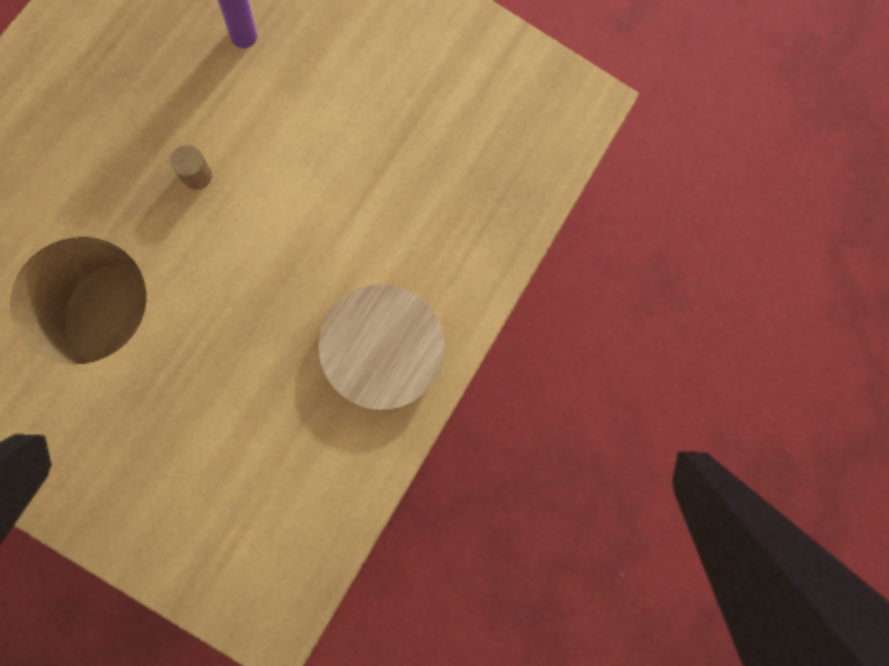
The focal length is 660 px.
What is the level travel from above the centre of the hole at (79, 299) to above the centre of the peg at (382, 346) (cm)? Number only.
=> 7.1
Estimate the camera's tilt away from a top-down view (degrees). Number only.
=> 10
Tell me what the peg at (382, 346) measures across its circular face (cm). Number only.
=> 2.9
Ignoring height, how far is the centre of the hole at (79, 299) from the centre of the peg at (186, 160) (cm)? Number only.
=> 4.0
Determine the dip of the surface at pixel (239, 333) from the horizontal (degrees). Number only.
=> 0
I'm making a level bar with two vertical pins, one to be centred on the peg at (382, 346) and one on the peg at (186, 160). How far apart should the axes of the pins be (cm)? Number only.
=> 6.2
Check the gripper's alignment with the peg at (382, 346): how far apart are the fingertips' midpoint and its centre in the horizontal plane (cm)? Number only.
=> 2.2
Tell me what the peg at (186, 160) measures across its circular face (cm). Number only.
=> 0.7
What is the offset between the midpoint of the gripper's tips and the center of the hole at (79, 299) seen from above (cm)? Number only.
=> 7.2
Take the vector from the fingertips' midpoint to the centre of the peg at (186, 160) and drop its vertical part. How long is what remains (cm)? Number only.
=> 7.5
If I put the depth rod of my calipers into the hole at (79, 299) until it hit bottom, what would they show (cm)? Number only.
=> 3.0
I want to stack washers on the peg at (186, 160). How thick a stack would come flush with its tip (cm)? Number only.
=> 1.0
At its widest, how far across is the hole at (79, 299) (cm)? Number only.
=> 3.0
